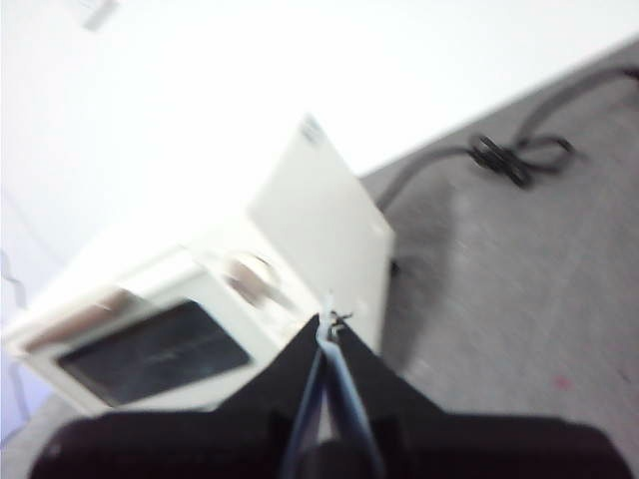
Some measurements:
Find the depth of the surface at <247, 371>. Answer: The surface at <247, 371> sits about 39.9 cm away.
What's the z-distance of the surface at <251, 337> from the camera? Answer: Approximately 36.9 cm.
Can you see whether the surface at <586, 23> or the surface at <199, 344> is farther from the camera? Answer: The surface at <586, 23> is the farther one.
